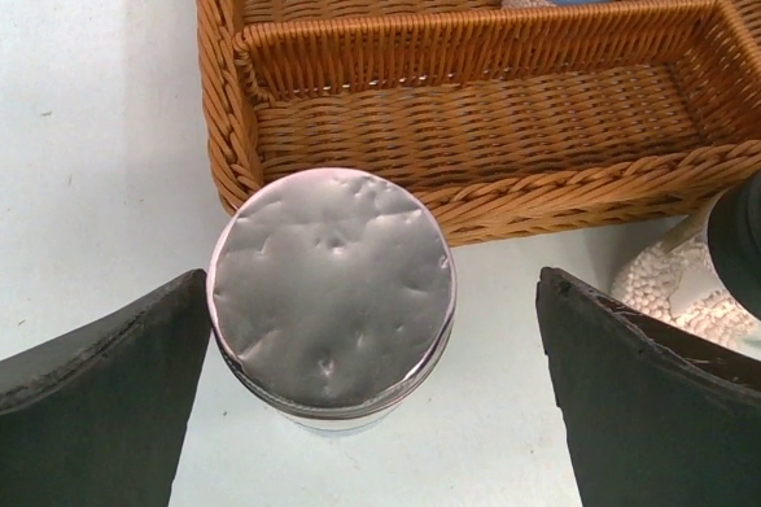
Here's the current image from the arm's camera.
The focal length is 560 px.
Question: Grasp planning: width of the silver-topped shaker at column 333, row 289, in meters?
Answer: 0.057

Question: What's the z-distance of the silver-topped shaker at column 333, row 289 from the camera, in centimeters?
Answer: 12.4

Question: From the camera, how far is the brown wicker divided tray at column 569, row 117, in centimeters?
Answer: 32.2

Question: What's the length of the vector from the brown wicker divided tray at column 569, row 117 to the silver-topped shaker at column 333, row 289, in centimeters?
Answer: 24.3

